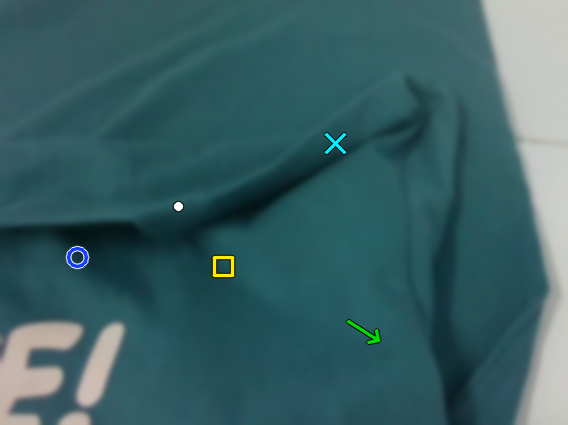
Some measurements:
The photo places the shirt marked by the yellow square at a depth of 25.2 centimeters.
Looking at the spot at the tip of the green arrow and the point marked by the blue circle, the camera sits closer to the spot at the tip of the green arrow.
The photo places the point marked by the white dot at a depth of 27.2 centimeters.
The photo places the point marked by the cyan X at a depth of 29.1 centimeters.
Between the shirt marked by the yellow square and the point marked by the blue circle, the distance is 7.4 centimeters.
